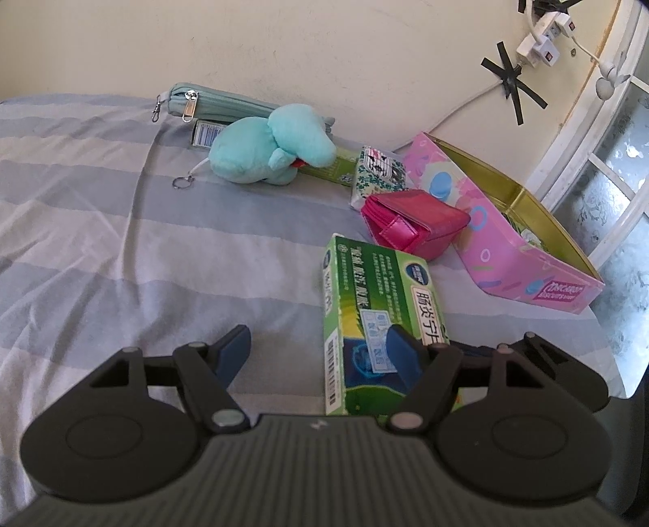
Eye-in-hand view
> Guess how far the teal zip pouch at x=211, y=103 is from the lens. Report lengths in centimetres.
About 25.7 cm
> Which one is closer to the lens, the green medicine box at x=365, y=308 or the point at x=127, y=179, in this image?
The green medicine box at x=365, y=308
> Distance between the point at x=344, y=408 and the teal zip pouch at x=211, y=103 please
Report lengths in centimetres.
About 28.3 cm
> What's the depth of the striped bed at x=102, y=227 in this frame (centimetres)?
About 17.4 cm
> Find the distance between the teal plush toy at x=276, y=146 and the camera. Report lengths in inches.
About 9.7 in
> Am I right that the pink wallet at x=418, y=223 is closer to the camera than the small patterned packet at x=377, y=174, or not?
Yes
